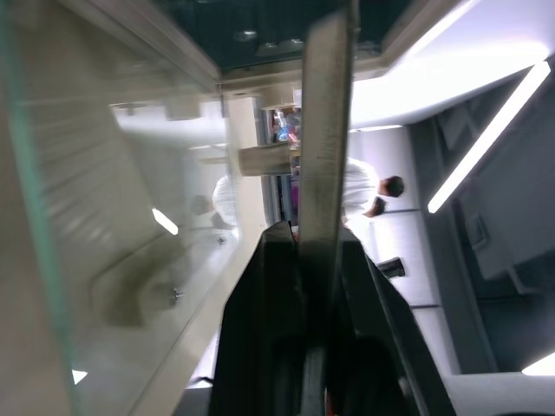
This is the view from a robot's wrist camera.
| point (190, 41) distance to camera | 0.219 m |
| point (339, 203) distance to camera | 0.060 m |
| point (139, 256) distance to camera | 0.157 m |
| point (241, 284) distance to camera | 0.068 m |
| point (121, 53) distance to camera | 0.156 m |
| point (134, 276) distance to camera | 0.153 m |
